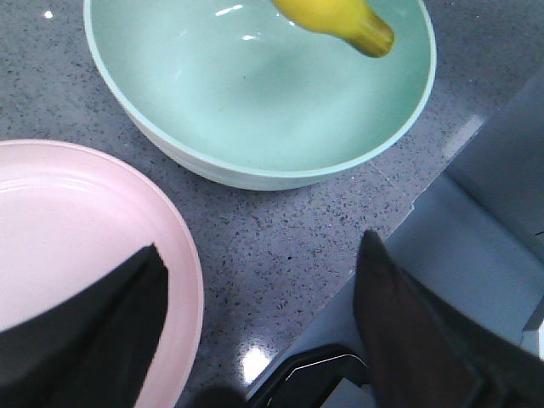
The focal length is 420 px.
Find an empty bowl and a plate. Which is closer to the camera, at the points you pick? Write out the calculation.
Empty bowl: at (255, 93), depth ≈ 30.7 cm
Plate: at (69, 237), depth ≈ 25.2 cm
Compare the depths: 25.2 < 30.7
Closer to the camera: plate
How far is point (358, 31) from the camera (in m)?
0.176
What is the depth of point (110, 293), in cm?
8.5
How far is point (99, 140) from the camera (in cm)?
28.3
